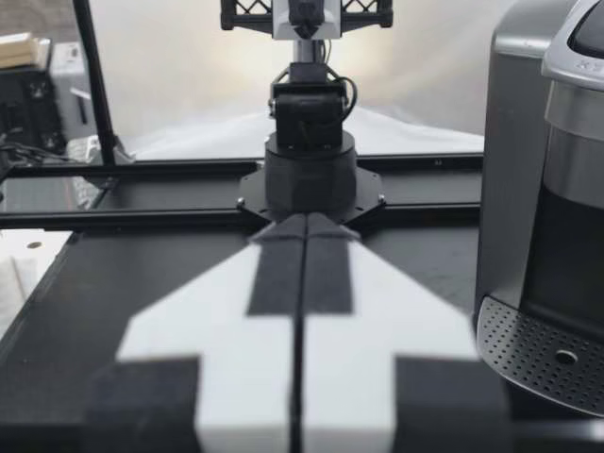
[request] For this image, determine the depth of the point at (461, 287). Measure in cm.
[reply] About 67.9 cm.
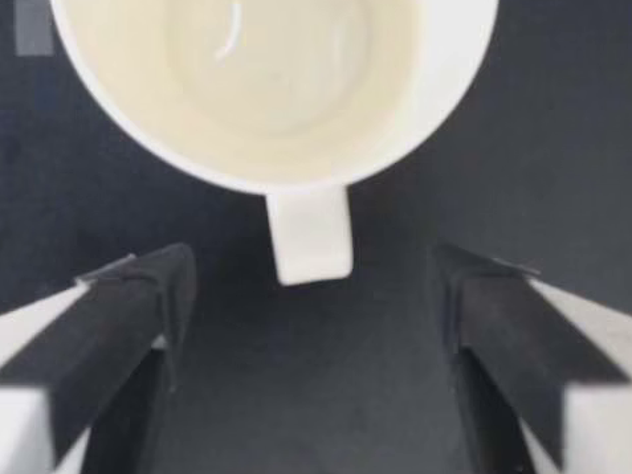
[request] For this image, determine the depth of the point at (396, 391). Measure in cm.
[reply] About 25.1 cm.
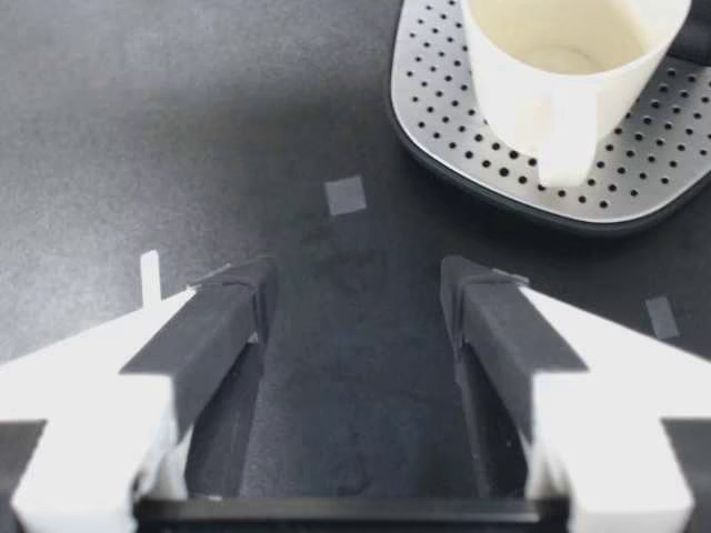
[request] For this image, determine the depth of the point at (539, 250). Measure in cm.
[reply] About 34.8 cm.
